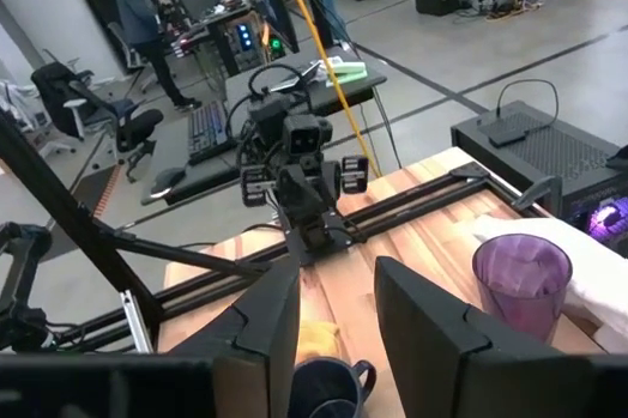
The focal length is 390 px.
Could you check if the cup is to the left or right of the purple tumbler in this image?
left

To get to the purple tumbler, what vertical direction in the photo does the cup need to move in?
up

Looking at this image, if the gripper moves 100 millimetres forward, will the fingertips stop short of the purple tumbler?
yes

